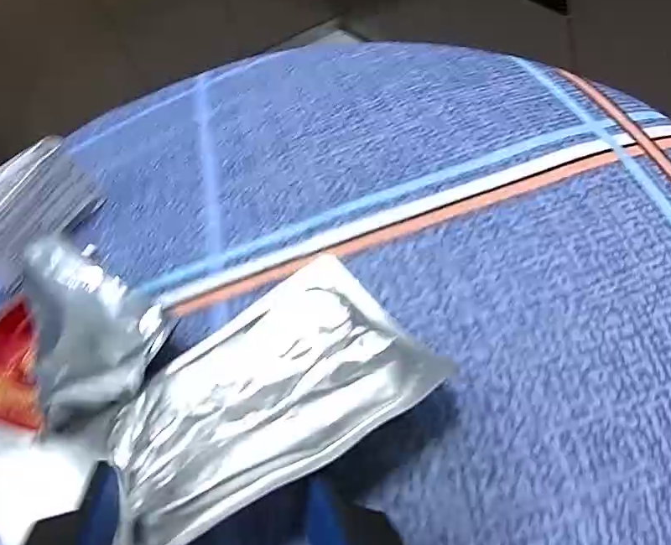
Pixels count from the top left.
Question: Quick check: how far is point <626, 380> from point <165, 268>? In inches, please. A rough figure will do.
Answer: Approx. 7 inches

Question: Tell me the distance from the viewpoint to point <287, 457>. In inches, please. A rough figure will do.
Answer: Approx. 5 inches

Question: How far from the camera would you say point <319, 107> is? In inches, please. A rough figure will do.
Answer: Approx. 9 inches

Question: Figure out whether point <626, 380> or point <165, 268> is nearer the camera.
Answer: Point <626, 380>

Question: Which of the two, point <211, 425> or point <354, 20>, is further from the camera?
Answer: Point <354, 20>

